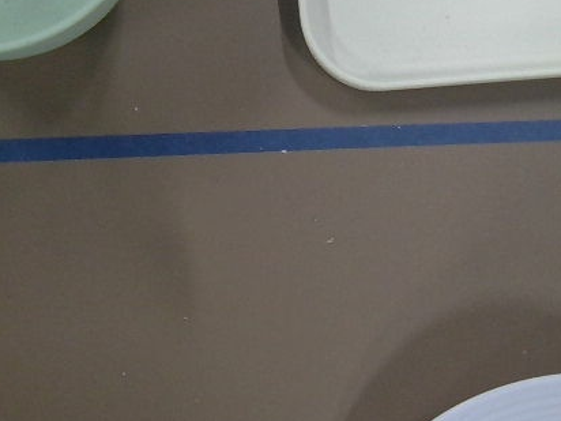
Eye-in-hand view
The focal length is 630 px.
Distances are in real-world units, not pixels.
Give me the direct distance from the spot at pixel (234, 48) to the spot at pixel (533, 187).
=> 6.0 in.
From the camera's viewpoint, is the spot at pixel (511, 3) closer in than the spot at pixel (27, 55)? (Y/N)
=> N.
Check: the spot at pixel (146, 350) nearer than 5 in to camera? (Y/N)
=> N.
Quick sanity check: the spot at pixel (533, 187) more than 5 in out from the camera? (Y/N)
=> Y.
